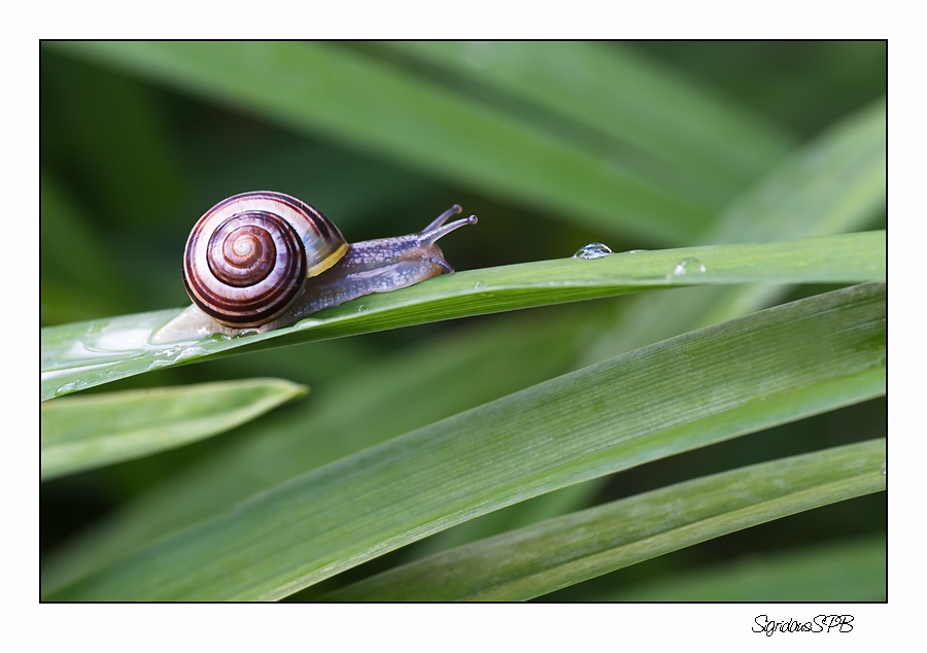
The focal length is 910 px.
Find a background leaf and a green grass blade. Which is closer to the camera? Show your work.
Background leaf: at (150, 420), depth: about 13.4 cm
Green grass blade: at (461, 300), depth: about 10.6 cm
Depths: 10.6 < 13.4
Closer to the camera: green grass blade
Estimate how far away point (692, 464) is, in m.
0.195
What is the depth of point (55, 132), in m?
0.200
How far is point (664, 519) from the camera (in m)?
0.108
